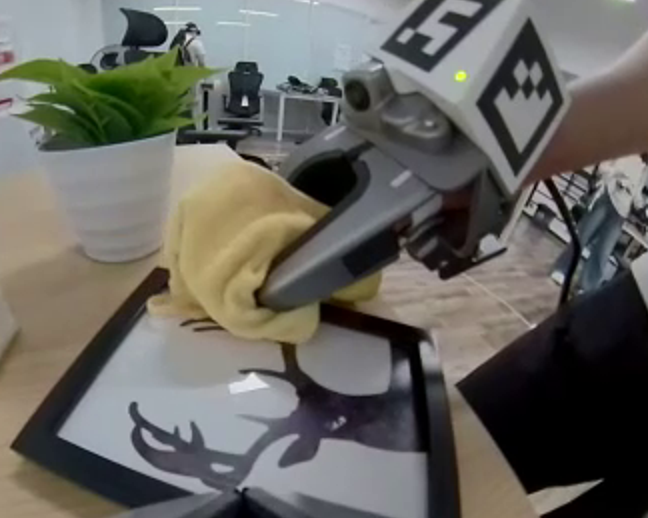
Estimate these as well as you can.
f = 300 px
From the camera's point of view, which is nearer: the spot at (161, 185) or the spot at (427, 505)? Reply in plain English. Comparing the spot at (161, 185) and the spot at (427, 505), the smaller distance from the camera belongs to the spot at (427, 505).
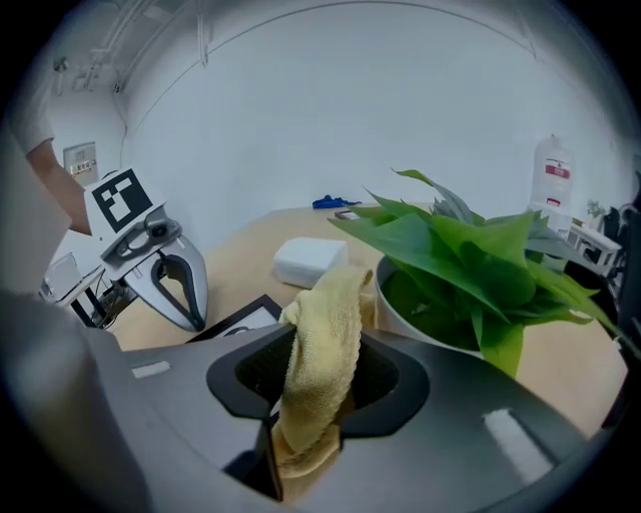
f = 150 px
From the camera's point of view, which is nearer: the spot at (356, 346) or the spot at (193, 334)? Reply in plain English. Comparing the spot at (356, 346) and the spot at (193, 334), the smaller distance from the camera belongs to the spot at (356, 346).
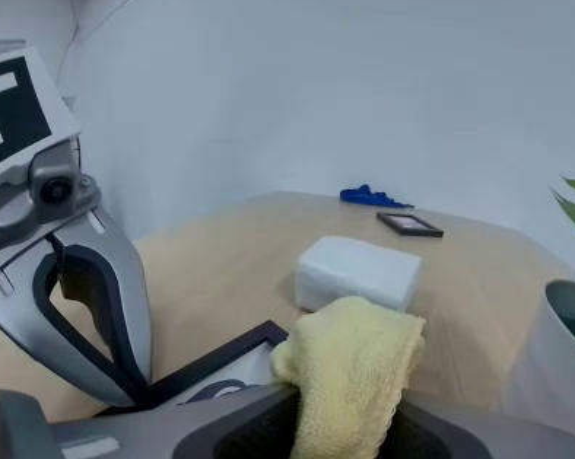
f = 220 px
From the camera's point of view, which is nearer: the spot at (461, 376) or the spot at (222, 324)? Reply in plain English. Comparing the spot at (461, 376) and the spot at (222, 324), the smaller distance from the camera belongs to the spot at (461, 376).
